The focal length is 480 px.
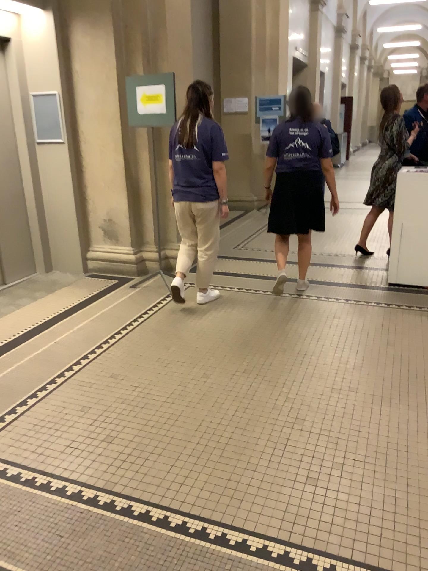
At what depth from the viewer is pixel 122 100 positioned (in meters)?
4.33

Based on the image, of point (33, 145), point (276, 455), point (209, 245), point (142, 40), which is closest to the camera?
point (276, 455)

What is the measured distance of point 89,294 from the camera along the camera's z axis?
4.28 metres

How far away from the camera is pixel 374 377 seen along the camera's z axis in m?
2.80

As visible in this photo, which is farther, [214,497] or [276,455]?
[276,455]

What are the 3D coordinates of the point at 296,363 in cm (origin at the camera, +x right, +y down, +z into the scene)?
(52, 53, 298)

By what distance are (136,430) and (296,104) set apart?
8.91 feet

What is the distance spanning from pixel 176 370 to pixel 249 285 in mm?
1652

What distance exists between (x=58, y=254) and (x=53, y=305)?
107 cm

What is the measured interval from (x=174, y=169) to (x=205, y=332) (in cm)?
125

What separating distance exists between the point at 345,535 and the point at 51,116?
4.28 meters

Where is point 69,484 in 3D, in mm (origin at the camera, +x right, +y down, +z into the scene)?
(-611, 868, 2018)

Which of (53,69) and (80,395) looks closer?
(80,395)

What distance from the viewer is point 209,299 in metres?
4.06

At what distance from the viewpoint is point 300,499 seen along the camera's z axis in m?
1.89

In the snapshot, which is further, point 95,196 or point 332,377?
point 95,196

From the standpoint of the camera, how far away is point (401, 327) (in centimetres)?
347

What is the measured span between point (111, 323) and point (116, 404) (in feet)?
3.73

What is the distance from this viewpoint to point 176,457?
7.09 feet

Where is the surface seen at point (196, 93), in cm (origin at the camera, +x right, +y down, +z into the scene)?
(-12, -136, 348)

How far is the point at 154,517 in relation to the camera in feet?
6.01

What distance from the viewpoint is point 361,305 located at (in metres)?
3.90

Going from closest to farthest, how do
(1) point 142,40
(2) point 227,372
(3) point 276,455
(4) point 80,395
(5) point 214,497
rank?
(5) point 214,497, (3) point 276,455, (4) point 80,395, (2) point 227,372, (1) point 142,40
